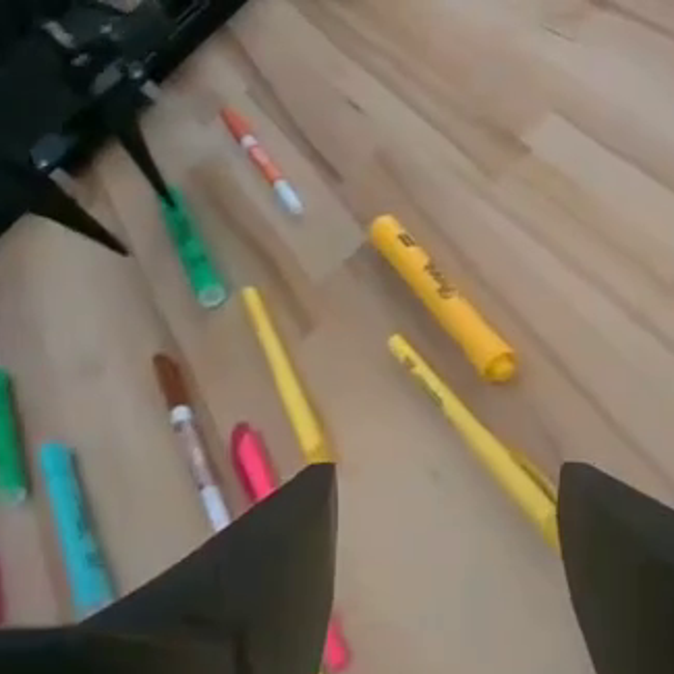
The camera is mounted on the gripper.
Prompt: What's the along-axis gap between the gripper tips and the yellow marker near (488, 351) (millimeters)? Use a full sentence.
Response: For the fingertips to be even with the yellow marker near (488, 351), the arm must advance 193 mm.

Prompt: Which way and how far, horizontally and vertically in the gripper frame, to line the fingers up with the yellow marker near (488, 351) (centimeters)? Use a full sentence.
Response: The sideways and vertical offset from the gripper's axis to the yellow marker near (488, 351) is 3.4 cm to the right and 4.0 cm down.

